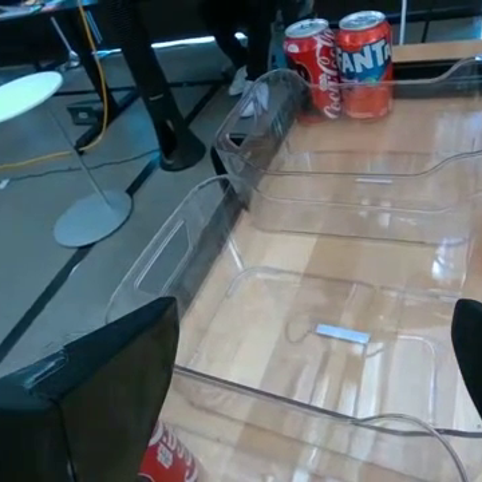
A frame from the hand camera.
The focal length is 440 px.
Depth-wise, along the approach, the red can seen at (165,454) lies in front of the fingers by 0.094m.
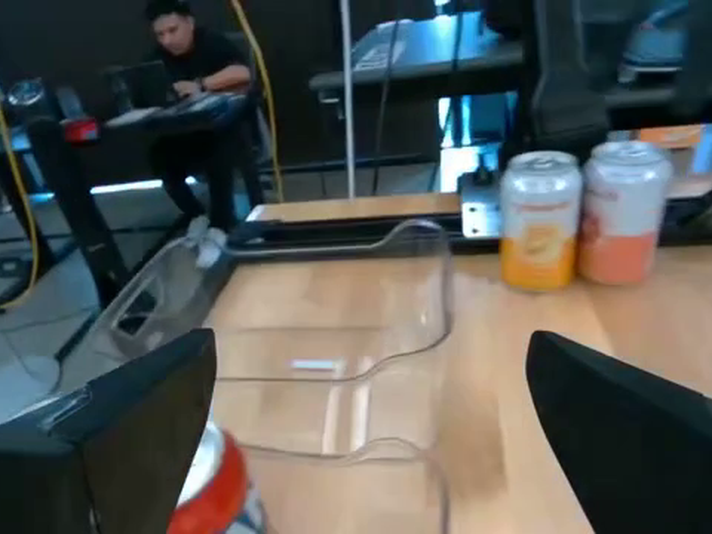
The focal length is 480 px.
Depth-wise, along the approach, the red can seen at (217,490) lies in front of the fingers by 0.061m.
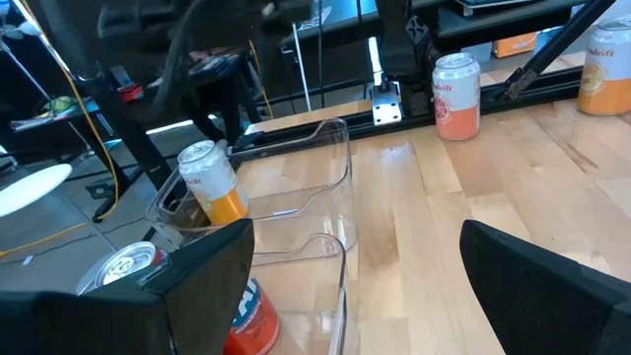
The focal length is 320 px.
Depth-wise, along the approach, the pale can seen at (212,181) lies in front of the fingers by 0.313m.
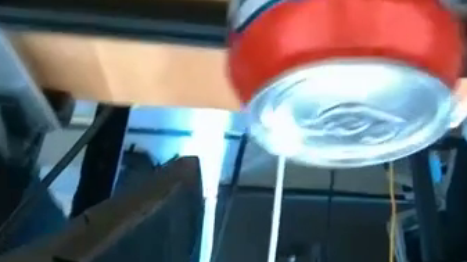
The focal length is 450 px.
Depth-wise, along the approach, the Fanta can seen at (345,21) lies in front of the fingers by 0.008m.
